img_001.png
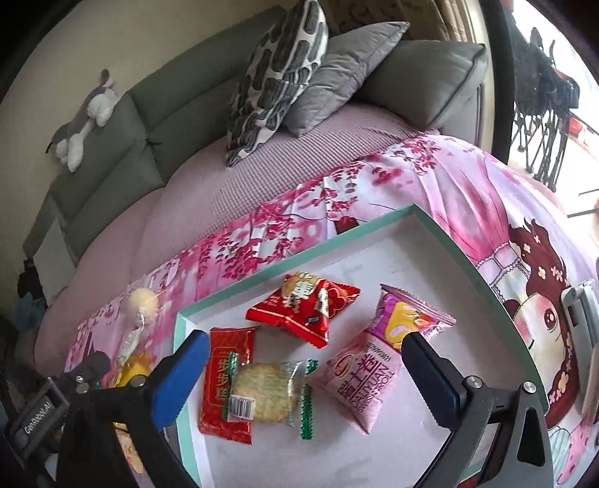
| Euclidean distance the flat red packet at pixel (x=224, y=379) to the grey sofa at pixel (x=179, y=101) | 100 cm |
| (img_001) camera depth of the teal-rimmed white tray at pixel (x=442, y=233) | 18 cm |
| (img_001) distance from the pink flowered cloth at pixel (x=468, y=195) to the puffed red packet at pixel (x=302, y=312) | 24 cm |
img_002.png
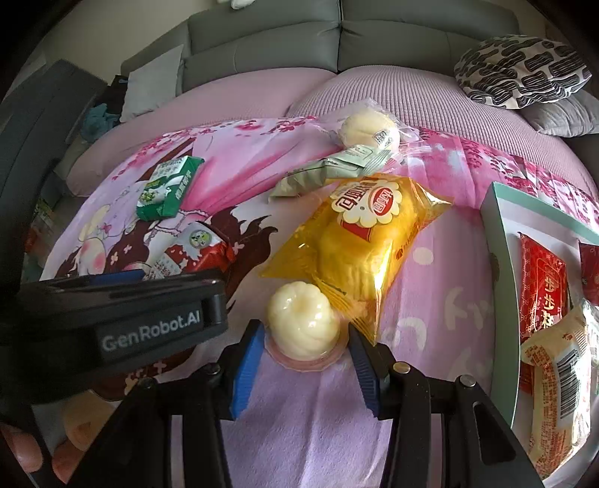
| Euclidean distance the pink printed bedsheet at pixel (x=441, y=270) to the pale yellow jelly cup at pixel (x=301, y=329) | 9 cm |
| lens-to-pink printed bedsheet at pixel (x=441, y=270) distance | 13 cm |
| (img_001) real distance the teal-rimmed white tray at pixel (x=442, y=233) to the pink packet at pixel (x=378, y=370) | 14 cm |
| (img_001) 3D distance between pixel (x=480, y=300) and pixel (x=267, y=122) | 47 cm |
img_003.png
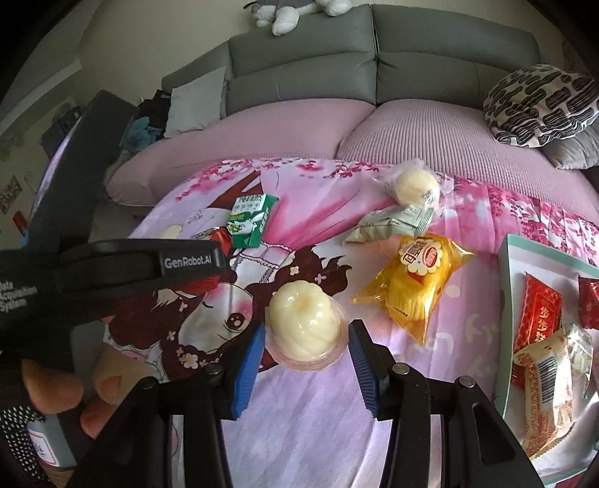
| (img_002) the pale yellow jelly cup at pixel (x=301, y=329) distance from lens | 9 cm |
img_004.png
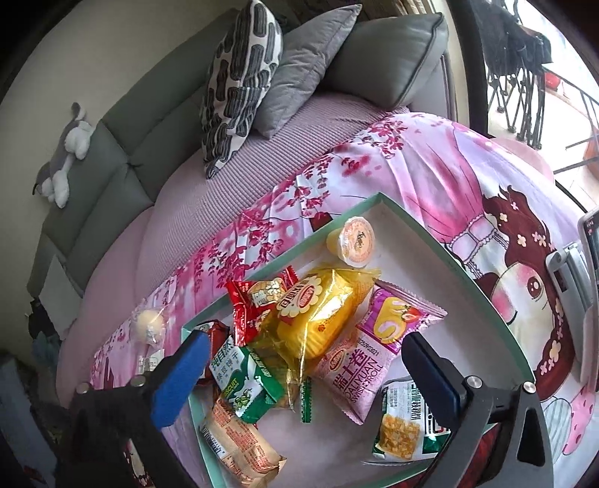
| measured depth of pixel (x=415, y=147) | 26 cm |
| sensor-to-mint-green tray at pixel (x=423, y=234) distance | 19 cm |
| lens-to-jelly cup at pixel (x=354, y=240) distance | 21 cm |
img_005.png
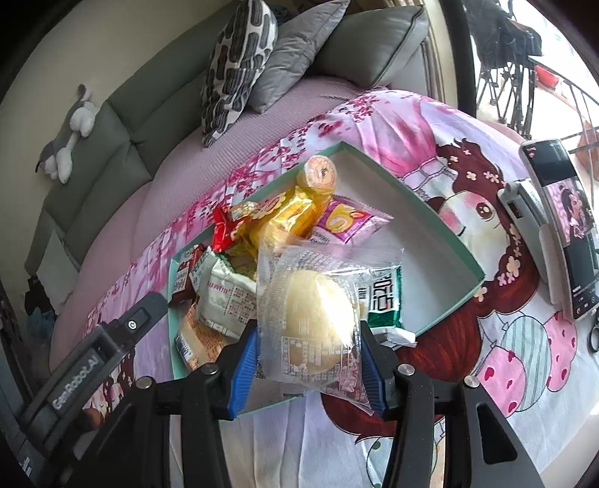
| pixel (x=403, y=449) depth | 4 cm |
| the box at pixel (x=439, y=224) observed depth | 16 cm |
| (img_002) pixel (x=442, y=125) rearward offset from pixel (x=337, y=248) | 15 cm |
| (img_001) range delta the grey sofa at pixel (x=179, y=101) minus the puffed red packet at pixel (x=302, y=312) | 49 cm |
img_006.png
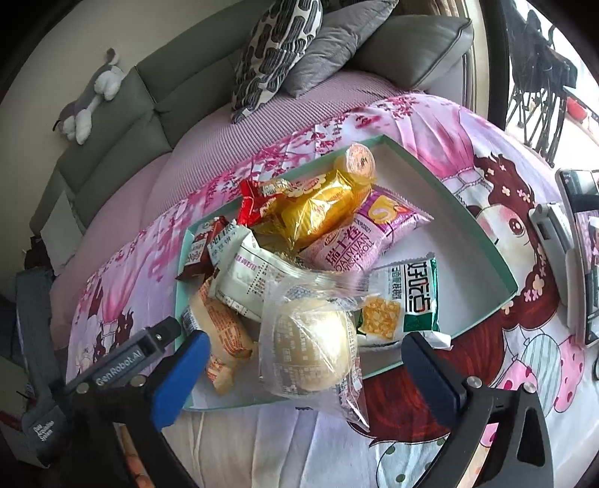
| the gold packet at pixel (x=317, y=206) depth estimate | 19 cm |
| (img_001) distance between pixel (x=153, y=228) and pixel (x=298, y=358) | 49 cm |
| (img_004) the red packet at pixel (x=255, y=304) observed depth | 20 cm |
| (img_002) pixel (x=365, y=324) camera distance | 10 cm |
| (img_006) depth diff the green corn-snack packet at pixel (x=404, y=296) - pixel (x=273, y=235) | -7 cm |
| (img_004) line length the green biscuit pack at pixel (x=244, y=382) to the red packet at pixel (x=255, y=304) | 7 cm |
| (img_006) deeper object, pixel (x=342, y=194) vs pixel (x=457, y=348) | pixel (x=342, y=194) |
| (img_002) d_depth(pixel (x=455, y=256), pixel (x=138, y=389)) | 7 cm |
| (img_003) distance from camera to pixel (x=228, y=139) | 61 cm |
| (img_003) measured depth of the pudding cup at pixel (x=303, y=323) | 10 cm |
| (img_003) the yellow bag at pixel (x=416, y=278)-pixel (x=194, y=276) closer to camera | pixel (x=194, y=276) |
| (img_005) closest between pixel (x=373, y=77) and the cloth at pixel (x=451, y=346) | the cloth at pixel (x=451, y=346) |
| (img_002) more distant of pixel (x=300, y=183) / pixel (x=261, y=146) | pixel (x=261, y=146) |
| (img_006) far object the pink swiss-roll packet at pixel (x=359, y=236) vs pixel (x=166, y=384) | the pink swiss-roll packet at pixel (x=359, y=236) |
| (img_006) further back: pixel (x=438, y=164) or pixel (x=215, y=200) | pixel (x=215, y=200) |
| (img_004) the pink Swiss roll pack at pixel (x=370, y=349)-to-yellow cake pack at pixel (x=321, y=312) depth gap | 2 cm |
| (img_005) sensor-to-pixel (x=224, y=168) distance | 42 cm |
